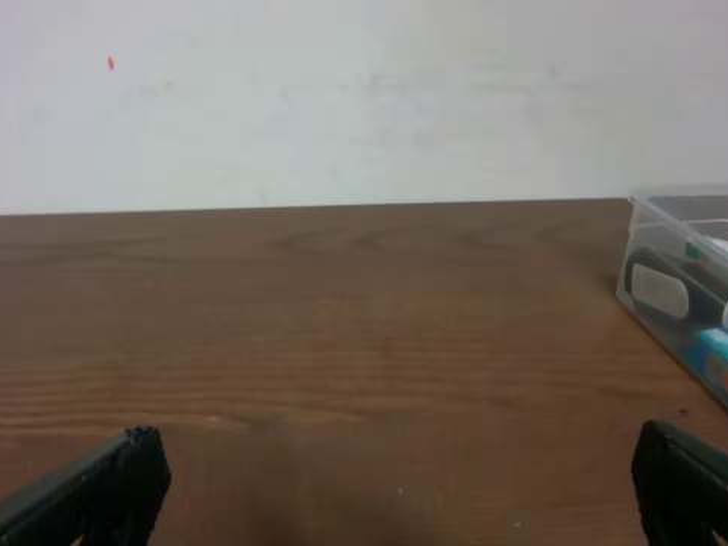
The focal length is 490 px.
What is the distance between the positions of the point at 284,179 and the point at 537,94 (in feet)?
1.021

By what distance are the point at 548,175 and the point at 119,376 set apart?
515 millimetres

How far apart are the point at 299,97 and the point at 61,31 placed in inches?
9.51

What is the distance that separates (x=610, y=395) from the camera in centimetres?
33.3

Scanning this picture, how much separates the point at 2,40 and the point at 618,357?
0.647 metres

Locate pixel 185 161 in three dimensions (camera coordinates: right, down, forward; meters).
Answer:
(-0.204, -0.128, 0.575)

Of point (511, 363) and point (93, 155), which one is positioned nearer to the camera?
point (511, 363)

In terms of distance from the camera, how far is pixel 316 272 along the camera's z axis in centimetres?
48.1

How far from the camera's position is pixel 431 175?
23.55 inches

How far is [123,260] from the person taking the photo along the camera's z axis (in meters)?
0.505

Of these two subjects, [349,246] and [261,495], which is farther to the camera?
[349,246]

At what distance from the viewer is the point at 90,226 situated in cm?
57.1

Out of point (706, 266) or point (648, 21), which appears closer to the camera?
point (706, 266)

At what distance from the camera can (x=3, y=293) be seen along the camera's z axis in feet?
1.485

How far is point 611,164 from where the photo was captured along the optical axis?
60.5 centimetres

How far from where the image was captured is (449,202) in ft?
2.040

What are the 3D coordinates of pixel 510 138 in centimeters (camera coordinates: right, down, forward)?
(17.5, -16.1, 58.1)

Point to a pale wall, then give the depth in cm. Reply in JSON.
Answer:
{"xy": [354, 91], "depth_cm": 54.6}
